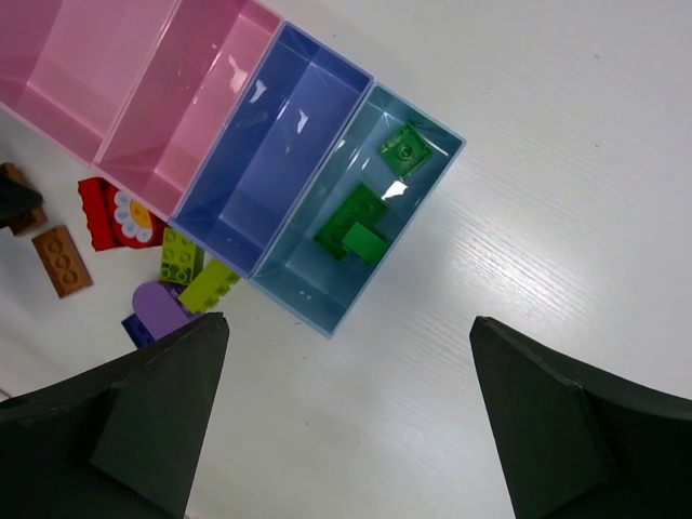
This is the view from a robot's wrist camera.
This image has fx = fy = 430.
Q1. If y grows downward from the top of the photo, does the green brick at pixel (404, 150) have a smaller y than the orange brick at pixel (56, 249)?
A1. yes

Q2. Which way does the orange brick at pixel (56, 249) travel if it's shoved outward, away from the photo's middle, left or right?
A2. left

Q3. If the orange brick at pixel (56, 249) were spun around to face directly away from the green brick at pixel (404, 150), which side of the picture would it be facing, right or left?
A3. left

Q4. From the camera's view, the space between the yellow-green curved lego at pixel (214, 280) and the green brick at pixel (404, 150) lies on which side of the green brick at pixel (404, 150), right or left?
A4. left

